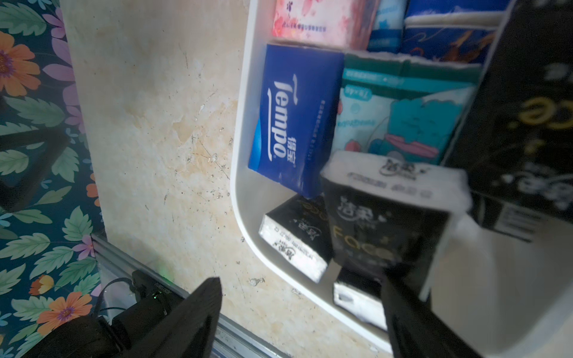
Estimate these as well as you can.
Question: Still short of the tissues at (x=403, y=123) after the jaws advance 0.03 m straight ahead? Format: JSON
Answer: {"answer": false}

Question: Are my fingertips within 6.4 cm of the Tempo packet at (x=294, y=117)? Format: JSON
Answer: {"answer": false}

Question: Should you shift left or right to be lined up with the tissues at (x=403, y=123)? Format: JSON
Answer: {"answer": "right"}

